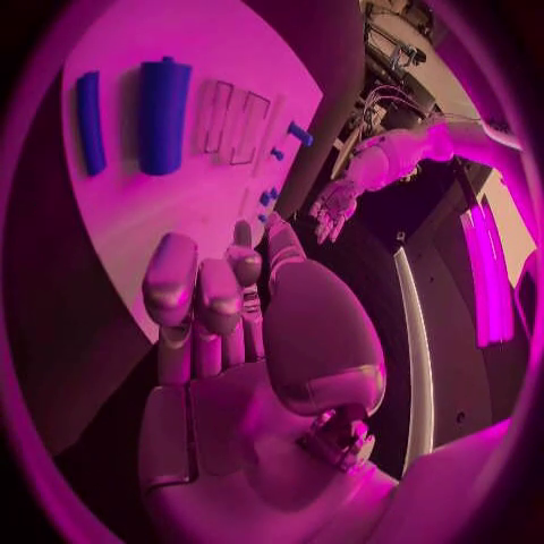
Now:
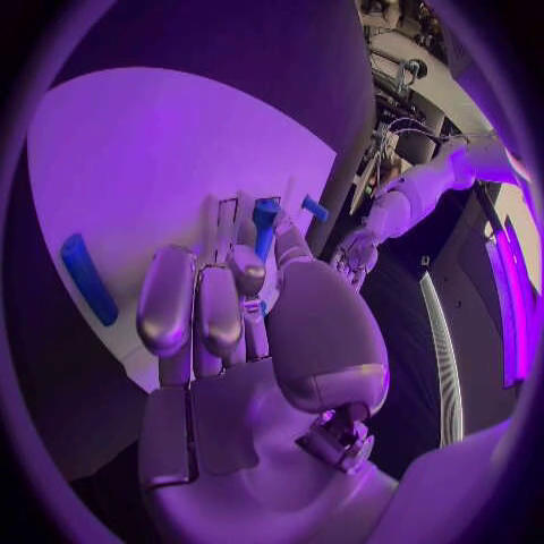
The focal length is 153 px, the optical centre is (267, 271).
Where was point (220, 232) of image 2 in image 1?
[214, 112]
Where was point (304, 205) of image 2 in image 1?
[290, 130]
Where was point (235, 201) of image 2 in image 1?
[230, 87]
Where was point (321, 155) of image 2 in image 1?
[309, 89]
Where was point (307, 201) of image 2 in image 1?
[293, 126]
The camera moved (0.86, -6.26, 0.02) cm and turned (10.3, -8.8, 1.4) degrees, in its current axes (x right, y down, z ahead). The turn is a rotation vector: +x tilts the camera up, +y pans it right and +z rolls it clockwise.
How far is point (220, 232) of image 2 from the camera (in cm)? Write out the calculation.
Match in image 1: (214, 112)
Lens distortion: too large to triangulate
Estimated depth ≈ 12.4 cm
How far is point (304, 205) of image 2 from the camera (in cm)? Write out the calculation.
Match in image 1: (290, 130)
Lens distortion: too large to triangulate
Estimated depth ≈ 23.0 cm
